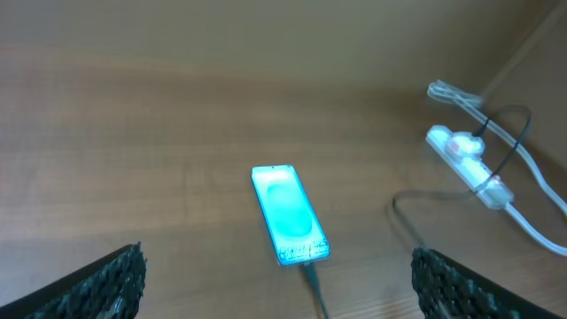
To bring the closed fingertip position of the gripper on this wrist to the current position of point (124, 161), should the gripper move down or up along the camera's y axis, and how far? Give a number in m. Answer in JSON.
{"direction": "up", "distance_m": 0.032}

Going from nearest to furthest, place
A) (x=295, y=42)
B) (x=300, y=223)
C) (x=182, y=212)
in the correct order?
(x=182, y=212), (x=300, y=223), (x=295, y=42)

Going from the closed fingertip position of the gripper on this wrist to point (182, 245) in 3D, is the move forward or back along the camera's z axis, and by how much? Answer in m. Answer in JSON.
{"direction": "forward", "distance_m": 0.216}

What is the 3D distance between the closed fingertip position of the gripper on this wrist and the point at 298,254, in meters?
0.254

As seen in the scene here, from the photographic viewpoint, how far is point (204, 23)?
54.4 centimetres

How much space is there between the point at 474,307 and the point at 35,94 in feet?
1.789

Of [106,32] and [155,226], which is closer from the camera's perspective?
[155,226]

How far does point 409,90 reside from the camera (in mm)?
834

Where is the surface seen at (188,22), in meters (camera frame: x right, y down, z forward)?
(-0.180, -0.258, 0.534)

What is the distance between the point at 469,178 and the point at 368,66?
1.197 feet

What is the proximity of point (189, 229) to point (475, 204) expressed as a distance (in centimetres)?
49.5

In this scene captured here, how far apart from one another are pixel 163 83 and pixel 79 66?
0.447 ft

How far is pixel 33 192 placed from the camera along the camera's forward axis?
307 mm

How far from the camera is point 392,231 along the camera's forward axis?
41.3 cm

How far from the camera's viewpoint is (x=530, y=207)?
56.4cm

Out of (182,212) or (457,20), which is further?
(457,20)

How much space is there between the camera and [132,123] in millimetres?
423

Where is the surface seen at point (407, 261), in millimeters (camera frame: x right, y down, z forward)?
(165, 135, 382)

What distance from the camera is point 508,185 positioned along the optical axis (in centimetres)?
60.3

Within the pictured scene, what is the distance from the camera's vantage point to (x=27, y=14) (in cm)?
45.2

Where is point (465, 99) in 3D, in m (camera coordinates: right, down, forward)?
(0.566, -0.190, 0.891)

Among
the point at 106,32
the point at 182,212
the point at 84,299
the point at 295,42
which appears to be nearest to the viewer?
the point at 84,299

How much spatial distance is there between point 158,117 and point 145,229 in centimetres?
20.3

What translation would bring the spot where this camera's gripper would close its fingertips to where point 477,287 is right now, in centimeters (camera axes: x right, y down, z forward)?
(4.8, -0.3, -2.6)

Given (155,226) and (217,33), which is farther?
(217,33)

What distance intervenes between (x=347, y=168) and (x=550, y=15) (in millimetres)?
791

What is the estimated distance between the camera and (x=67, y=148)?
35.9cm
